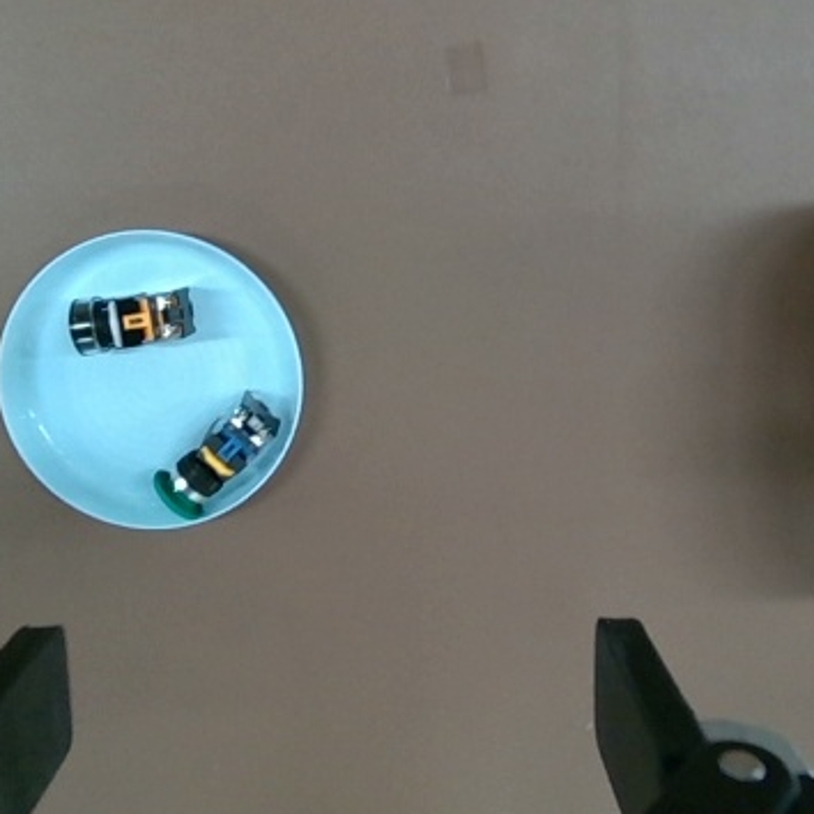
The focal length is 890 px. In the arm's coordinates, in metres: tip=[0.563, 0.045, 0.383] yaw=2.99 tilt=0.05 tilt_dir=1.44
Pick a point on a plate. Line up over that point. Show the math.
Plate: at (102, 419)
Spot straight below the gripper: (377, 317)
Error right in the picture ~ -0.175 m
Error up in the picture ~ -0.062 m
Picture right, in the arm's axes = (cos(yaw), sin(yaw)) = (cos(2.99), sin(2.99)) = (-0.989, 0.151)
Picture up, in the arm's axes = (-sin(yaw), cos(yaw)) = (-0.151, -0.989)
Move = error right * picture right + error up * picture up = -0.175 * (-0.989, 0.151) + (-0.062) * (-0.151, -0.989) = (0.182, 0.035) m
Goal = tip + move = (0.563, 0.045) + (0.182, 0.035) = (0.745, 0.080) m
Distance to move = sqrt(0.182**2 + 0.035**2) = 0.185 m
Lined up to begin with (within 0.02 m)? 0.185 >= 0.02, so no
